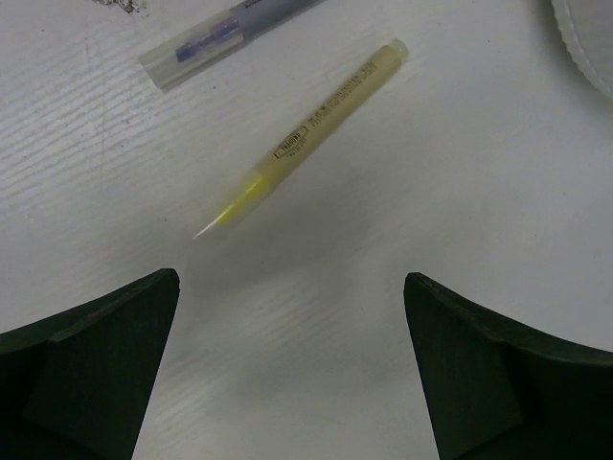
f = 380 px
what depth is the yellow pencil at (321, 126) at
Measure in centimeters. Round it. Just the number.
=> 16
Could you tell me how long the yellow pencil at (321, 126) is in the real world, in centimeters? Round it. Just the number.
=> 12
